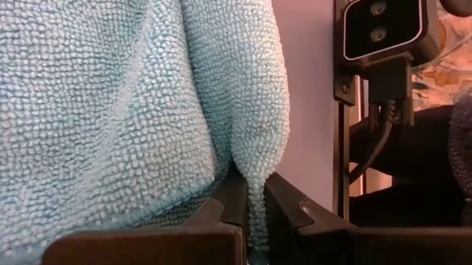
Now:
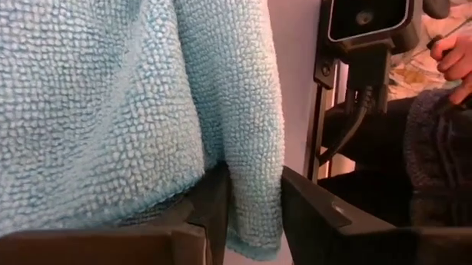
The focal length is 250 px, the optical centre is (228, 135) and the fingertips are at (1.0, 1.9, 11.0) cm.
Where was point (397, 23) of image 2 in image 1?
[413, 37]
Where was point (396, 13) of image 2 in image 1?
[410, 28]
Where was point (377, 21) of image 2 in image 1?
[391, 37]
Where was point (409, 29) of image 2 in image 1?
[426, 41]
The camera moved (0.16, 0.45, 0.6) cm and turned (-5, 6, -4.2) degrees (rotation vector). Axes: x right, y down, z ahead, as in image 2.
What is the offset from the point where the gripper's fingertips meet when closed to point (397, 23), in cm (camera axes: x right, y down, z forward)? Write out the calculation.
In image 1: (413, 37)
Lens distortion: small, but there's too little parallax to triangulate reliably
Estimated depth: about 15.1 cm
Right of the camera: about 10.4 cm
Down from the camera: about -6.9 cm
From the fingertips = (right, down, depth) - fingertips = (10.4, -6.9, 15.1) - (1.0, 1.9, 11.0) = (9.4, -8.8, 4.1) cm
If I closed now, would that point be between the fingertips? no
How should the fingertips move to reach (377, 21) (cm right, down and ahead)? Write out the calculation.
In image 1: (391, 37)
Lens distortion: small
Without the rotation = (391, 37) rotated by (5, -6, 4.2) degrees = (368, 29)
Parallax in x = 368 - 377 = -9 px, too small to triangulate
Estimated depth: about 15.7 cm
Right of the camera = (x - centre x) * depth / focal length = (377 - 228) * 15.7 / 250 = 9.4 cm
Down from the camera = (y - centre y) * depth / focal length = (21 - 135) * 15.7 / 250 = -7.2 cm
From the fingertips = (right, down, depth) - fingertips = (9.4, -7.2, 15.7) - (1.0, 1.9, 11.0) = (8.4, -9.1, 4.7) cm
If I closed now, would that point be between the fingertips? no
